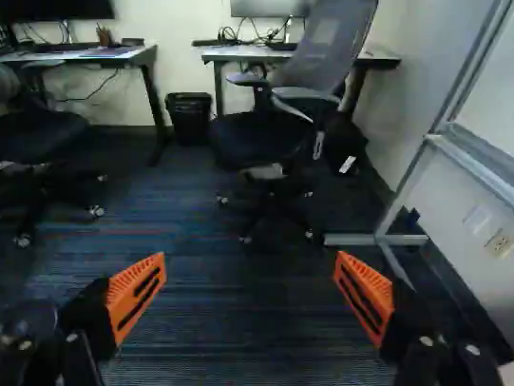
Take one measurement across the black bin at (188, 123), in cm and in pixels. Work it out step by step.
Actual size ~ 43.1 cm
Endpoints: (188, 92), (188, 144)
Size in pixels = 144 - 92 = 52 px
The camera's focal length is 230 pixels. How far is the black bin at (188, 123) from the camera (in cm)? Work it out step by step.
Distance from the camera = focal length * actual size / size in pixels = 230 * 43.1 / 52 = 190.6 cm
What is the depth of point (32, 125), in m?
1.134
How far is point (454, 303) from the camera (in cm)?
99.5
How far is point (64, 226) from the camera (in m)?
1.336
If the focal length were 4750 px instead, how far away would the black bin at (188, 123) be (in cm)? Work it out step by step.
Distance from the camera = focal length * actual size / size in pixels = 4750 * 43.1 / 52 = 3937.0 cm
